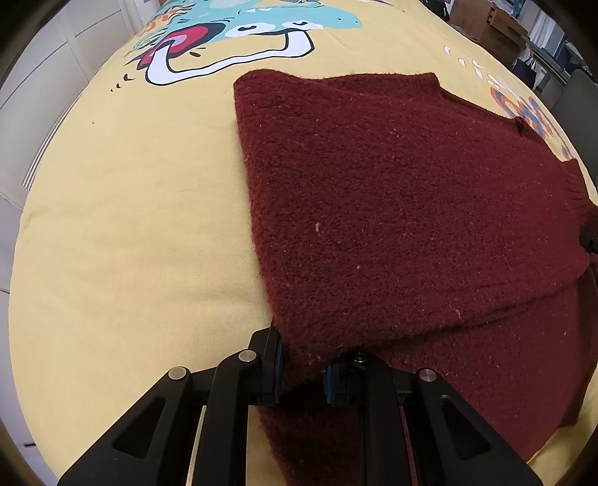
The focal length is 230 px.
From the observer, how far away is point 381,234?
4.05 inches

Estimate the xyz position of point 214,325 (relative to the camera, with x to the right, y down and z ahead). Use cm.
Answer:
(-4.2, 3.6, 10.1)

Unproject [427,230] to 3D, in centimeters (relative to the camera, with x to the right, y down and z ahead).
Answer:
(6.5, -1.0, 10.5)

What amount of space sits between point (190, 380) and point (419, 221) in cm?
12.3

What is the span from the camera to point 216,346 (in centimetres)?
9.8

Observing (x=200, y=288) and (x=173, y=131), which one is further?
(x=173, y=131)

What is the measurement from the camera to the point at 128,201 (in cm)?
12.3

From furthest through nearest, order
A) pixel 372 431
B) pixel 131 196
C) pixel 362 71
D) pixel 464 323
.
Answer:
pixel 362 71 → pixel 131 196 → pixel 464 323 → pixel 372 431

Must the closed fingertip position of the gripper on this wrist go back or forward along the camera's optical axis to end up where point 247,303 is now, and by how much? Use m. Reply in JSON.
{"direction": "back", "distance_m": 0.026}

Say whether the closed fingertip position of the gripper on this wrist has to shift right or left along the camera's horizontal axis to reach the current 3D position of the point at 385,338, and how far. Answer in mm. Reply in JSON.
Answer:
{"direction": "right", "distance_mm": 36}

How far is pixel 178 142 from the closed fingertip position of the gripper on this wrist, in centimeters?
14.2

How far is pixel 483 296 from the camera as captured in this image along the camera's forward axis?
3.68 inches

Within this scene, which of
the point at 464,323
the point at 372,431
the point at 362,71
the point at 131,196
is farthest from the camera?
the point at 362,71

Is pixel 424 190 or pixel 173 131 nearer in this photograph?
pixel 424 190

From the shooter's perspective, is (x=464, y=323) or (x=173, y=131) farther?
(x=173, y=131)

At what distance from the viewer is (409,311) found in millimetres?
91

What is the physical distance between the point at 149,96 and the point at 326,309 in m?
0.262

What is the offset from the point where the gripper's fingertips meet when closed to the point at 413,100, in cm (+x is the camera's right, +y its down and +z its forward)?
(8.7, -15.0, 0.4)

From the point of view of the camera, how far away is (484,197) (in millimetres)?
115

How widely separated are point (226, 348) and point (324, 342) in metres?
0.047

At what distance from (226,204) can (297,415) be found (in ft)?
0.368

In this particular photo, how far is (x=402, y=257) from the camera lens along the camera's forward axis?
10.0cm

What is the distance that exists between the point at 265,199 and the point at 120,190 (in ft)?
0.390

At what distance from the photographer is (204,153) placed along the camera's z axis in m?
0.131

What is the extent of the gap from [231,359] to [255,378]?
0.011 meters

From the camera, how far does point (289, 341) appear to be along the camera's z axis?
87 mm

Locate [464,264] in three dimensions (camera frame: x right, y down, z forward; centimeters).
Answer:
(8.8, 0.8, 10.0)
